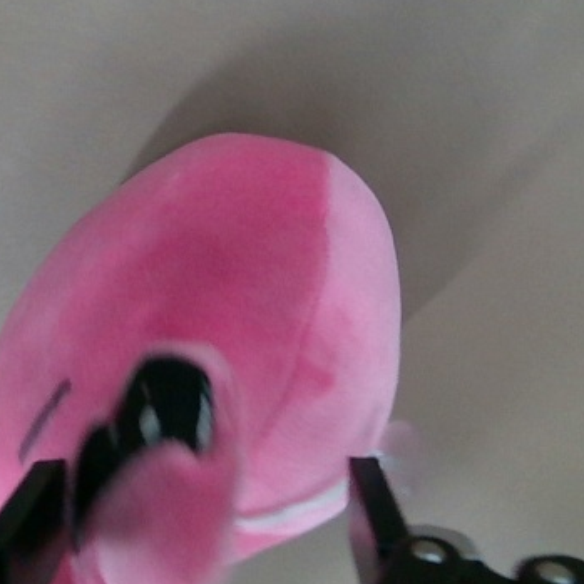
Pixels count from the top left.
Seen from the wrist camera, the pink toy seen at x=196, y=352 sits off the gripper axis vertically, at 3 cm up.
